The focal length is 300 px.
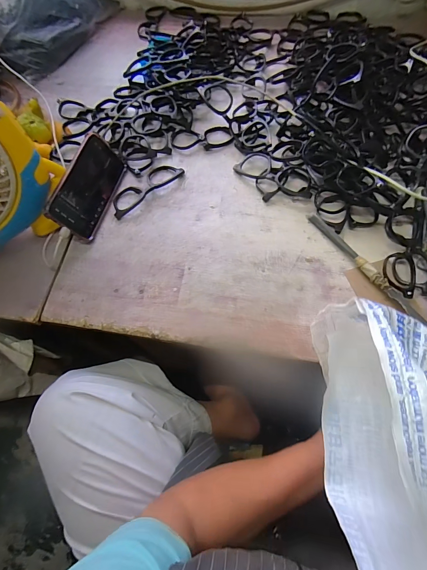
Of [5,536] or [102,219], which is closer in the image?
[102,219]

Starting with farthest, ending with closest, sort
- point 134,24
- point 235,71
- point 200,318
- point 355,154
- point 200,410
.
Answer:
point 134,24 → point 235,71 → point 200,410 → point 355,154 → point 200,318

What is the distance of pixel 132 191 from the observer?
20.38 inches

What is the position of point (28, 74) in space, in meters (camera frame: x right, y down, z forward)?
(-0.403, -0.457, 0.656)

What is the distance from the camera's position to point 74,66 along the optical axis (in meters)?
0.687

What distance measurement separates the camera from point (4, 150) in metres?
0.373

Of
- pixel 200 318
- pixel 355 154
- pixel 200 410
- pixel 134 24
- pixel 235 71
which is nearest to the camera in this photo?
pixel 200 318

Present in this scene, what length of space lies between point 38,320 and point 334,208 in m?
0.479

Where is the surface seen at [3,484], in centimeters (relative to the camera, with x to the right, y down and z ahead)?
(-71.5, 68.0, 102.7)

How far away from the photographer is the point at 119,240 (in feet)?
1.572

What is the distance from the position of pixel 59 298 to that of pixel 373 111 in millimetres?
599

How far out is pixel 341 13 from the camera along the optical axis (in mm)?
702

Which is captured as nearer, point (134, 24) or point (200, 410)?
point (200, 410)

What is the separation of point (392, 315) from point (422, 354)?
0.041m

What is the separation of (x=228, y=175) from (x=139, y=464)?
459 mm

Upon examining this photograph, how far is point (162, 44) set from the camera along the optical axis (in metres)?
0.635

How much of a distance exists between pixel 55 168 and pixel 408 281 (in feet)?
1.770

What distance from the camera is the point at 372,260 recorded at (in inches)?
17.59

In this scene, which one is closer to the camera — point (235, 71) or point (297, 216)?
point (297, 216)

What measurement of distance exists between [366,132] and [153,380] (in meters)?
0.559

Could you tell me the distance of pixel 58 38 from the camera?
25.74 inches

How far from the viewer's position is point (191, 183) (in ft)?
1.721

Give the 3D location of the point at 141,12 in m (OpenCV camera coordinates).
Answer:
(-0.186, -0.700, 0.777)
